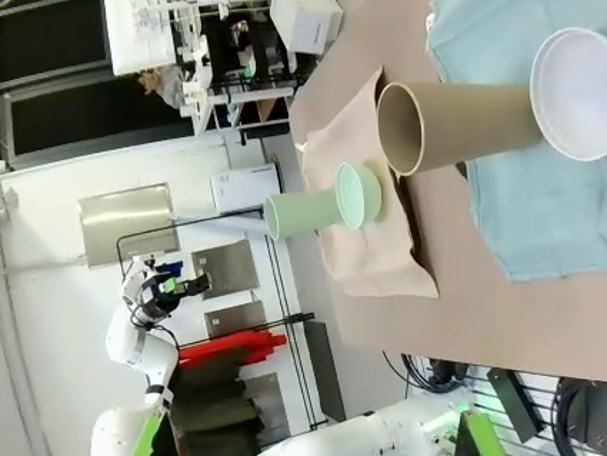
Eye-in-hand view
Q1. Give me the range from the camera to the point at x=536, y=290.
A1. Approximately 56.1 cm.

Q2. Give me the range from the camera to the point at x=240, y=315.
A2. Approximately 430.9 cm.

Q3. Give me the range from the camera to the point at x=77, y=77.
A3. Approximately 386.9 cm.

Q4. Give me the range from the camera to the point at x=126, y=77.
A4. Approximately 399.9 cm.

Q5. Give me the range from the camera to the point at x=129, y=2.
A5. Approximately 284.3 cm.

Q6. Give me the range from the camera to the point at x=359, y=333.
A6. Approximately 112.3 cm.

